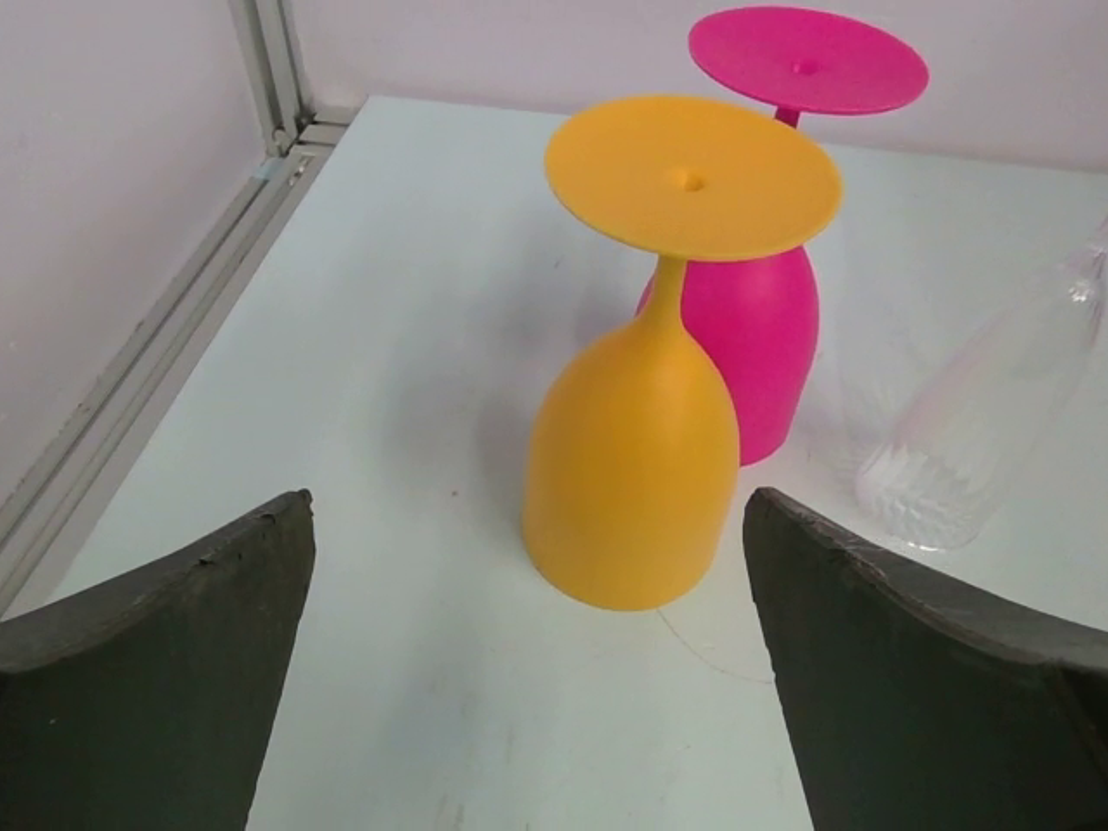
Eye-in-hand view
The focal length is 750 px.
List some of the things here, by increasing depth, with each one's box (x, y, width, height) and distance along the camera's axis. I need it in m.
1. yellow wine glass: [521, 95, 320, 516], 0.239 m
2. pink wine glass: [682, 7, 246, 459], 0.285 m

